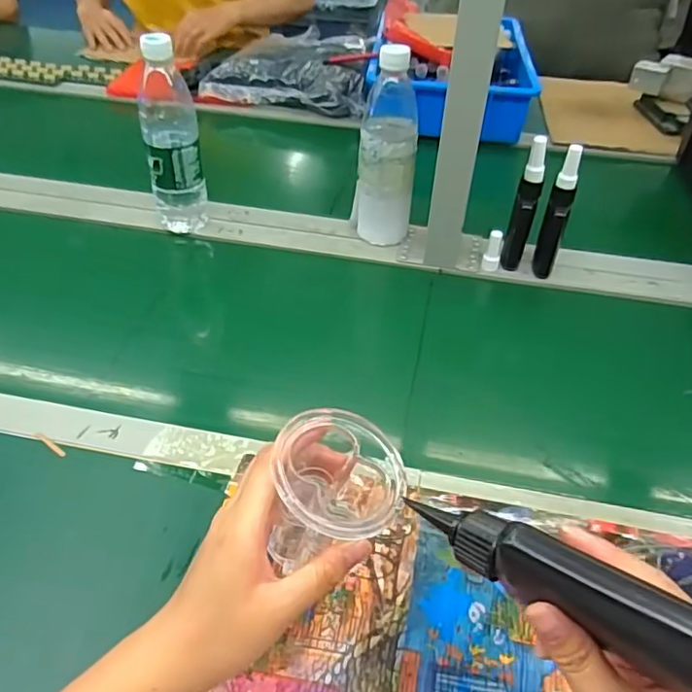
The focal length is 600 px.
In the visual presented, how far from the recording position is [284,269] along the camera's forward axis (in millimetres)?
830

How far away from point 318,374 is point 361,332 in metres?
0.105

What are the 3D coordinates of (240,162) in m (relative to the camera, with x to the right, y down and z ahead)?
(-0.200, -0.347, 1.140)

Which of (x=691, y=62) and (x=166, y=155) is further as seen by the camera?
(x=691, y=62)

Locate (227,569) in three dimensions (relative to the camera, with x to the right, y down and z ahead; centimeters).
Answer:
(-5.9, 11.2, 30.3)

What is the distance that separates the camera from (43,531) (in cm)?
46.5

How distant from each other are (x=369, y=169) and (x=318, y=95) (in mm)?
397

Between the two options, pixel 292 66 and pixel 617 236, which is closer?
pixel 292 66

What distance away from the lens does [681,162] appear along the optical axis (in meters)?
0.934

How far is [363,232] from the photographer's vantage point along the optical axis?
77.1 centimetres

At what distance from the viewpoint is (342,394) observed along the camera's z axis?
95.9 centimetres

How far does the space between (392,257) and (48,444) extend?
17.19 inches

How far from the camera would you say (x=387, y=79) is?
2.146 ft

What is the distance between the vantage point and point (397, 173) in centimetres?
70.0

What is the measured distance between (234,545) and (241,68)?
93.8 cm

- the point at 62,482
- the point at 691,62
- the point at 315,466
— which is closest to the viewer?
the point at 315,466

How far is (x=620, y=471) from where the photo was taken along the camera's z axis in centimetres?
109.6

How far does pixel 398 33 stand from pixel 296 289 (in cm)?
52.6

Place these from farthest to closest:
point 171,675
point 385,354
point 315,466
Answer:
point 385,354 > point 315,466 > point 171,675

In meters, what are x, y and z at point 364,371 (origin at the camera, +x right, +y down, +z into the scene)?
(0.030, 0.040, 0.938)

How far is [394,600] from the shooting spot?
0.432 metres

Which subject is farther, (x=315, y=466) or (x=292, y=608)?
(x=315, y=466)

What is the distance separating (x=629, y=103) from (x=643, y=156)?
0.617 feet
